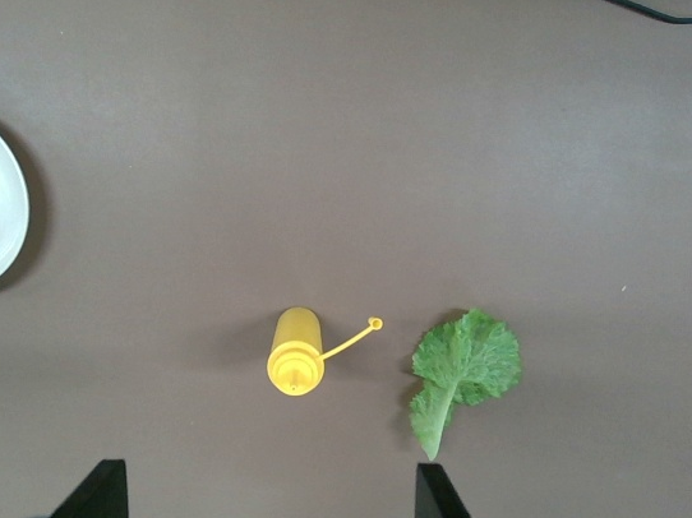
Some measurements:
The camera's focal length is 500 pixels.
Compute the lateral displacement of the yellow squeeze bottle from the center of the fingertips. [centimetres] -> right by 0.5 cm
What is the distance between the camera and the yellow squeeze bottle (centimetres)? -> 40.3 cm
